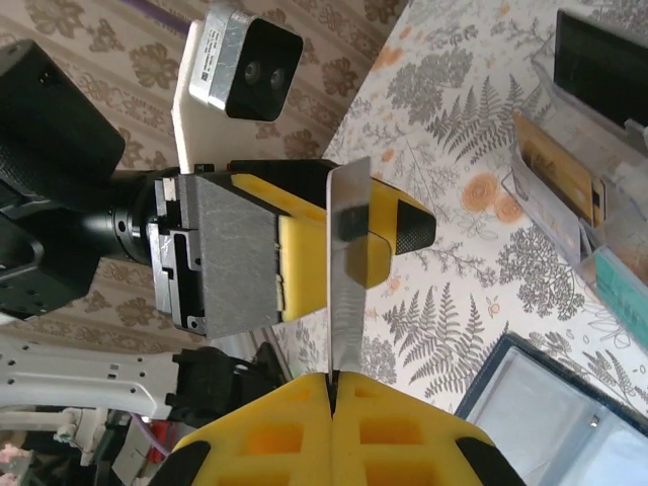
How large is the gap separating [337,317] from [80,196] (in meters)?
0.17

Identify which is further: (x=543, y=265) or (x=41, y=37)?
(x=41, y=37)

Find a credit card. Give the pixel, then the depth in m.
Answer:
(345, 284), 0.097 m

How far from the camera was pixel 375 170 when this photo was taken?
53.9 cm

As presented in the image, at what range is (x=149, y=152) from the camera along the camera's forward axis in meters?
0.64

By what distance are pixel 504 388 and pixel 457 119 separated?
0.29m

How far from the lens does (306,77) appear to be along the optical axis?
686mm

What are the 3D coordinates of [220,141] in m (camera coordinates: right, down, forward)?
(-0.050, -0.048, 0.185)

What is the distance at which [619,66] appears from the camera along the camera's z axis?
0.20 m

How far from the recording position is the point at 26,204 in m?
0.20

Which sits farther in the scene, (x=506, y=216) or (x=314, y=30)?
(x=314, y=30)

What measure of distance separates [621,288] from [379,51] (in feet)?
2.03

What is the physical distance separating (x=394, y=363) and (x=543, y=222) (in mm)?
192

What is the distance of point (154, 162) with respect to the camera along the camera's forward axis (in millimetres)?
652

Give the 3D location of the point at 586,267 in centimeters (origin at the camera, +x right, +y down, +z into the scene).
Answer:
(17.2, 1.7, 25.9)

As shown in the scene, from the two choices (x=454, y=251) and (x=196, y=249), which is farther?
(x=454, y=251)

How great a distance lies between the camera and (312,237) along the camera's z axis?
0.12m

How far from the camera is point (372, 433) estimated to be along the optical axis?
7.0 cm
